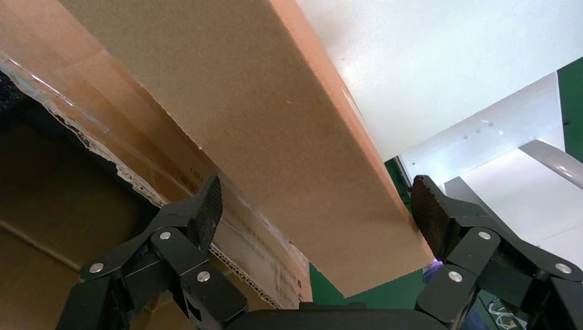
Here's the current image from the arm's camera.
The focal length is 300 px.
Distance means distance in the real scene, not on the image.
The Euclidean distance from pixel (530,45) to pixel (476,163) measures 0.609 m.
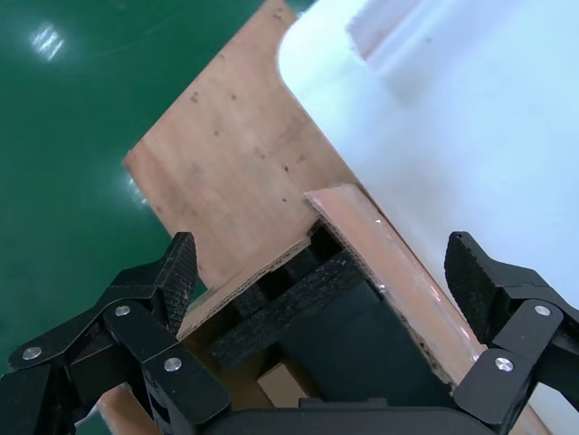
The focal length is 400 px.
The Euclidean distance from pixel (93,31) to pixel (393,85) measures 0.545 m.
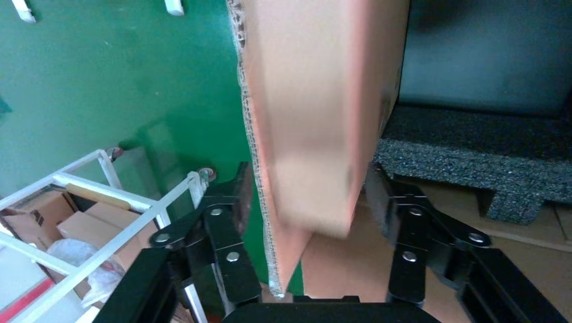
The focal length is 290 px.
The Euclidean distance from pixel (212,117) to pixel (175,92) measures 0.260 m.
